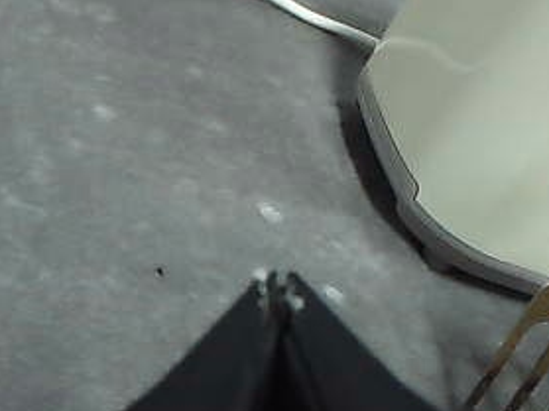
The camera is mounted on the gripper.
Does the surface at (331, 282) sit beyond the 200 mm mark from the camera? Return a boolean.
true

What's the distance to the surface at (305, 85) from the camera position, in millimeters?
Looking through the camera, the surface at (305, 85) is about 469 mm away.

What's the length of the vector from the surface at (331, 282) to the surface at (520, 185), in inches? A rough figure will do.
Going straight from the surface at (331, 282) to the surface at (520, 185) covers 3 in.

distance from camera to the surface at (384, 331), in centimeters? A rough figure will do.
From the viewpoint of this photo, the surface at (384, 331) is 34 cm away.

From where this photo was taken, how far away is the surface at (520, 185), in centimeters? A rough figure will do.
Relative to the camera, the surface at (520, 185) sits at a depth of 36 cm.

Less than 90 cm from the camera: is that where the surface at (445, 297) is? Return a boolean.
true

